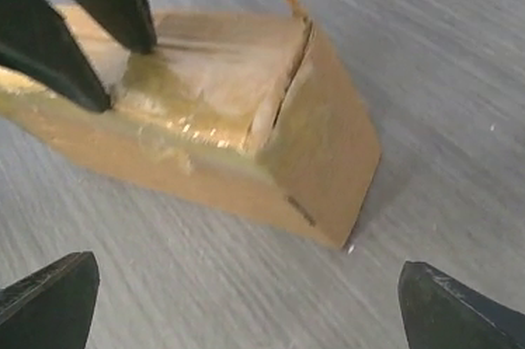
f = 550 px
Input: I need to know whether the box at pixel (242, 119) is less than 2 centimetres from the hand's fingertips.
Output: no
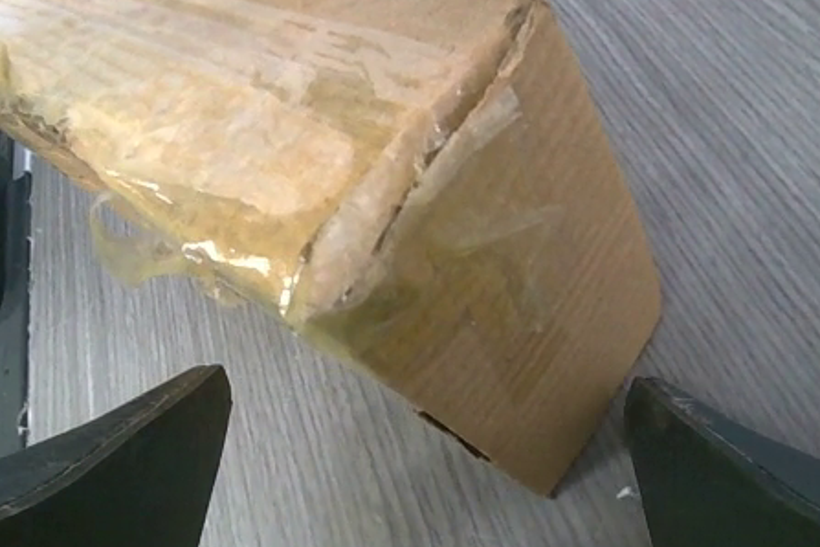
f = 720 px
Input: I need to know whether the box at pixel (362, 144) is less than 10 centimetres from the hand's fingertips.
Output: yes
